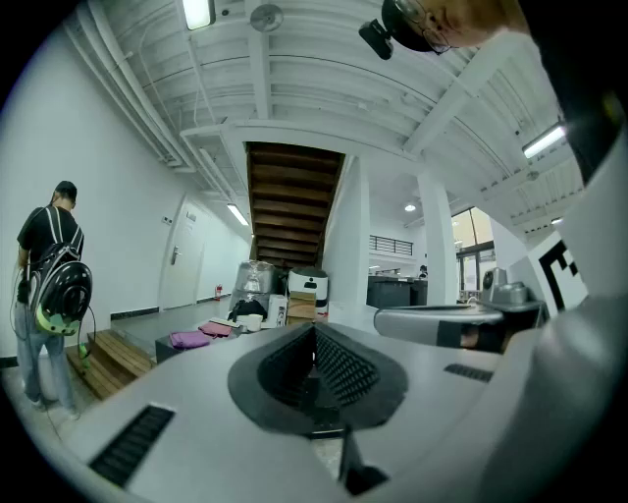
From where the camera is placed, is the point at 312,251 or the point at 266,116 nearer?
the point at 266,116

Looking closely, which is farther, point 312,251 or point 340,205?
point 312,251

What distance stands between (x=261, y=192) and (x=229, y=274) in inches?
134.81

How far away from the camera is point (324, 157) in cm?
173.1

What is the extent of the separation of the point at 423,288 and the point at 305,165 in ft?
7.284

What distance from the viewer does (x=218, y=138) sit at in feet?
4.956

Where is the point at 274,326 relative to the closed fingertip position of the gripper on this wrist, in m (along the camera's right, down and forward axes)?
(-0.422, 0.758, 1.319)

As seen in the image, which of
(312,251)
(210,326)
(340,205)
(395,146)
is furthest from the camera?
(312,251)

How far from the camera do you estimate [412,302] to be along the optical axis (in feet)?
5.268

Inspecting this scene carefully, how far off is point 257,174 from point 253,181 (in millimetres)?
173

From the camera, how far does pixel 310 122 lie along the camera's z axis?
1265 mm

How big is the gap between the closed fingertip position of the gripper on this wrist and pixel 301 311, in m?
1.600

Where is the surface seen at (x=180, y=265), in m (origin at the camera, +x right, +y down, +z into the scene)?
(-2.454, 0.298, 2.174)

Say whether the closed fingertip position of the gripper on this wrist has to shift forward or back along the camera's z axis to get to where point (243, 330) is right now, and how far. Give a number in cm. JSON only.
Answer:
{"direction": "forward", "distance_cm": 67.8}

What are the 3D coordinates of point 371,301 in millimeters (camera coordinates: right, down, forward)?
(610, 546, 1464)

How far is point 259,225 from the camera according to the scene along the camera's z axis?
2583 mm

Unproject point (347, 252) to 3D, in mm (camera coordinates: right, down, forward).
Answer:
(383, 38, 1638)

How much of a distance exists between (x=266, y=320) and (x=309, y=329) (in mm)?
1657

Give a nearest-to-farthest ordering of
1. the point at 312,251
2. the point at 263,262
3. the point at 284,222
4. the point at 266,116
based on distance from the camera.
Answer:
the point at 266,116 < the point at 263,262 < the point at 284,222 < the point at 312,251

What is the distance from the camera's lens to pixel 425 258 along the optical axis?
5.661m

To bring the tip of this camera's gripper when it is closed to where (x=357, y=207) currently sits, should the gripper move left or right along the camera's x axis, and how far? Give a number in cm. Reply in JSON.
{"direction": "right", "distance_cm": 45.4}

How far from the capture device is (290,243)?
2843mm

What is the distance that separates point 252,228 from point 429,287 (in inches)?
104.91

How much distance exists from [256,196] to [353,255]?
1716mm

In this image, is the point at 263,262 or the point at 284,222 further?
the point at 284,222

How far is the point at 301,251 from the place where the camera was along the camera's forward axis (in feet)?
9.401

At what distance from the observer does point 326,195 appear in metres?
2.123
